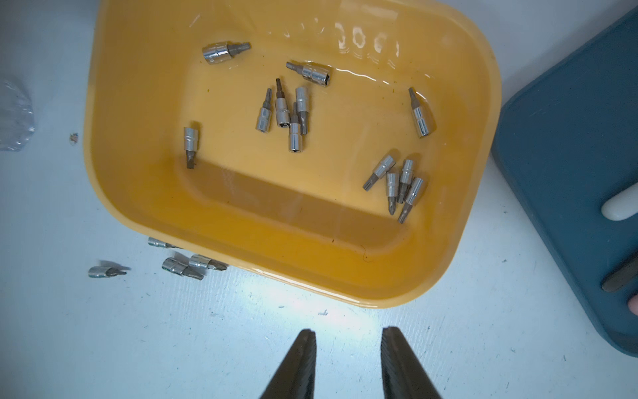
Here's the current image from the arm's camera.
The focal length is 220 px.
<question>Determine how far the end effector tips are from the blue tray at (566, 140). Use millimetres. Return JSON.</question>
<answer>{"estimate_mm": 228}</answer>
